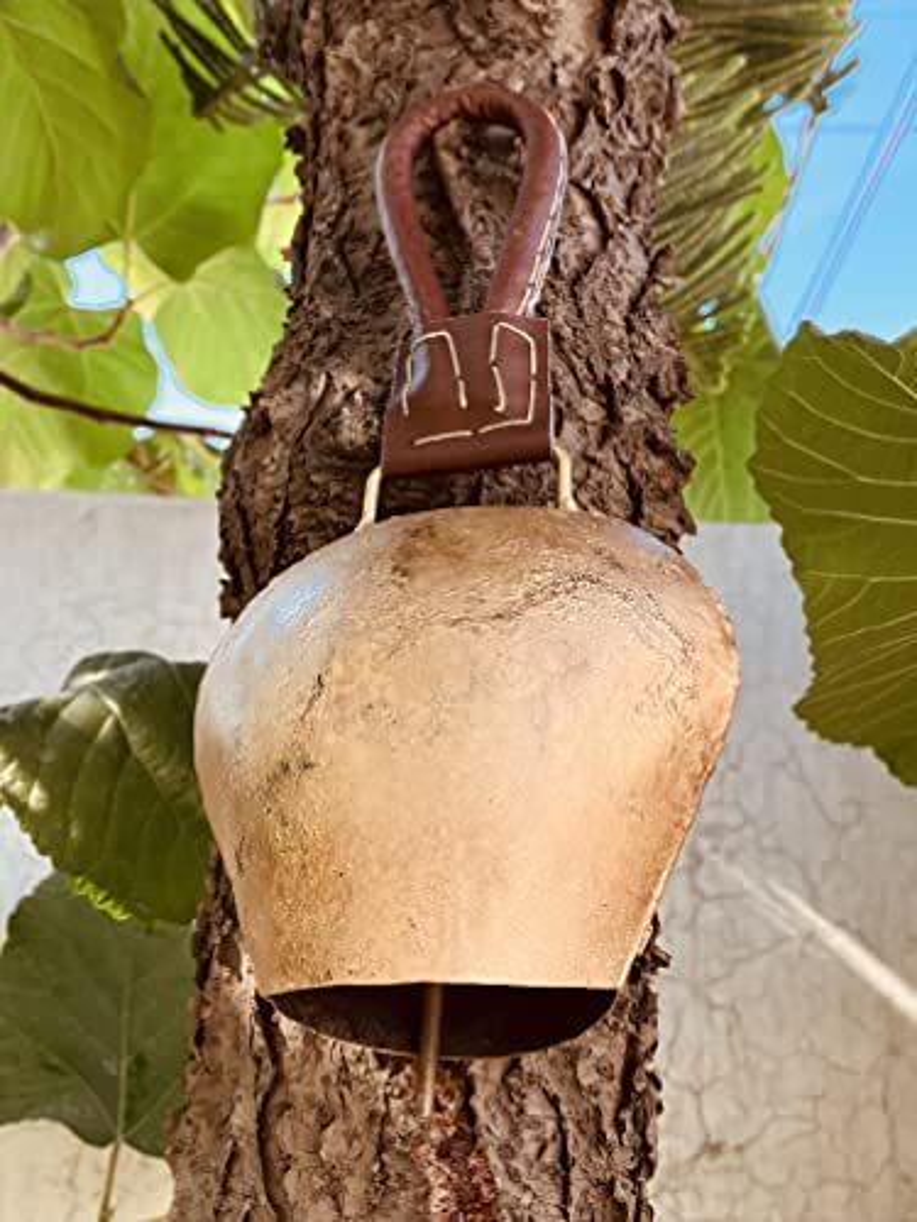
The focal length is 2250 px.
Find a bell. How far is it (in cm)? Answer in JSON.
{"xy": [460, 702], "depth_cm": 70.2}
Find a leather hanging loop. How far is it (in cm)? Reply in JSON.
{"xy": [490, 348], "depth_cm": 79.3}
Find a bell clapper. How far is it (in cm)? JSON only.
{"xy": [429, 1047], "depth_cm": 76.7}
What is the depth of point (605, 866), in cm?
71.7
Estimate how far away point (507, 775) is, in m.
0.70
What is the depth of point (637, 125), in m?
0.94
